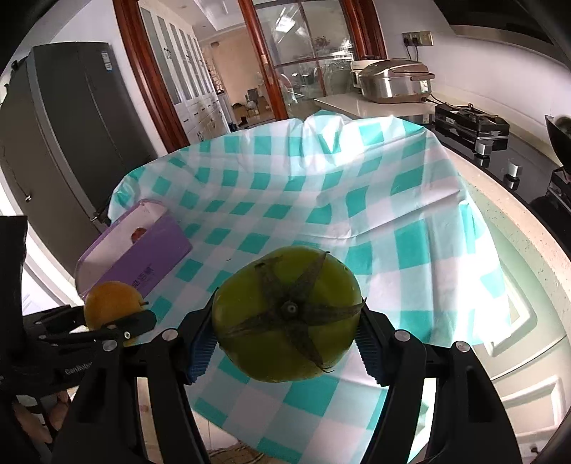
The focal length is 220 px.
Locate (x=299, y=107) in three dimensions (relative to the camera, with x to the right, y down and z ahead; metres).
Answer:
(0.095, -0.950, 1.428)

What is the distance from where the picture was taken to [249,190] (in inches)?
25.33

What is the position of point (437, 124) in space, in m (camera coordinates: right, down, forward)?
(0.499, -0.370, 0.531)

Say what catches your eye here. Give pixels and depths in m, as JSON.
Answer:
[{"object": "green tomato", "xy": [286, 318], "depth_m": 0.074}]

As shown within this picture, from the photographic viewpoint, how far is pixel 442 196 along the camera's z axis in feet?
0.70

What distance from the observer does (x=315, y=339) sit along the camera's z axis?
74 mm

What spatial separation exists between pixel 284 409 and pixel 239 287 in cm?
23.6

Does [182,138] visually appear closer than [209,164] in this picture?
No

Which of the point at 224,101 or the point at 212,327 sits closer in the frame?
the point at 212,327

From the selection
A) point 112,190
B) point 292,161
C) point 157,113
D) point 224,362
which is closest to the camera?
point 224,362

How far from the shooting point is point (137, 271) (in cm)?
38.9

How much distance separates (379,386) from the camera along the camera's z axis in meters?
0.21

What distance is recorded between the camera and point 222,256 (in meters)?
0.46

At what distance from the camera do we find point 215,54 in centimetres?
377.4

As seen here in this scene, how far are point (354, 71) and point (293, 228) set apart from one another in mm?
1129

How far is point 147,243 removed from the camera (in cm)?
39.9

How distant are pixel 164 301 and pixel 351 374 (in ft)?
1.25

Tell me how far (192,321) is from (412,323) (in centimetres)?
25.8
